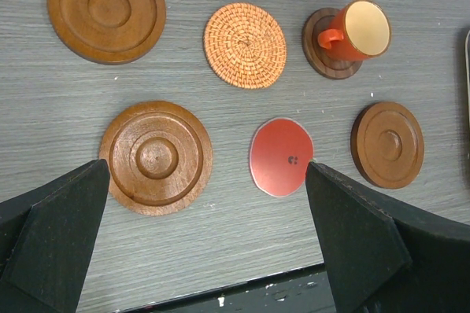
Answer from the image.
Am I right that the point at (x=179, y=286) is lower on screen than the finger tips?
yes
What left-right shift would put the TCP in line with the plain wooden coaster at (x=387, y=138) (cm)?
right 22.4 cm
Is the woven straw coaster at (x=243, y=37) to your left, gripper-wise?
no
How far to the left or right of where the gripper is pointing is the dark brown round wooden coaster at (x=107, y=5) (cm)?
left 9.7 cm
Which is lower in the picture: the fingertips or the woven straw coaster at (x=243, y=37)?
the fingertips
